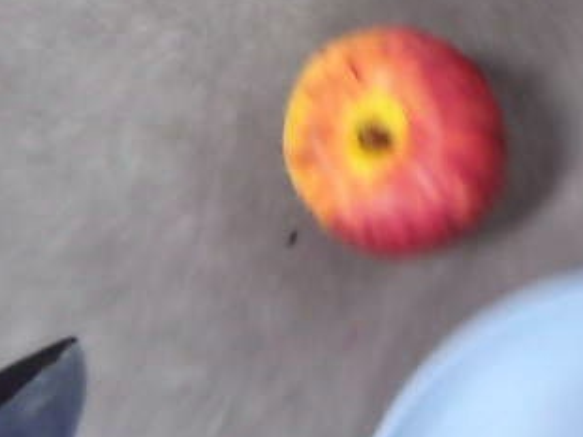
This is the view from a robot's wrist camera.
The width across the apple works out to 2.7 inches.
